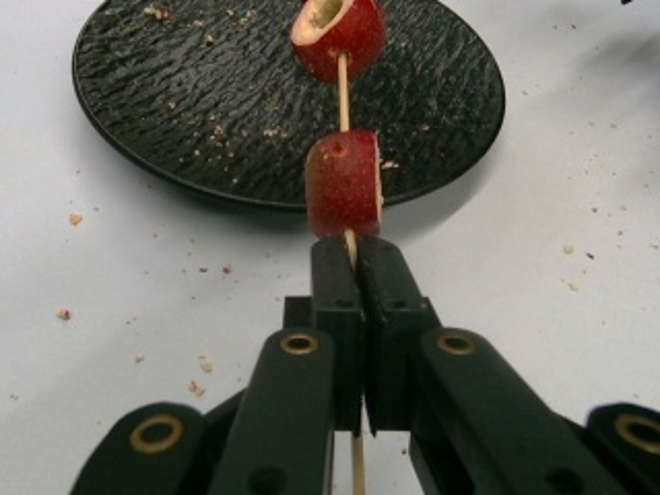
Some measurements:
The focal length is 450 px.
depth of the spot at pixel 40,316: 15.0 centimeters
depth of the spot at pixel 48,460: 12.7 centimeters
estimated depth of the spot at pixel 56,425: 13.2 centimeters
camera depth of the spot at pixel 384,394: 7.8 centimeters
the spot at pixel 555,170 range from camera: 23.1 centimeters
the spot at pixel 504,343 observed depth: 17.0 centimeters
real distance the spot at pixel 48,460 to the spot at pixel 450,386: 12.7 centimeters
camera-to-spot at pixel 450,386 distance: 6.2 centimeters
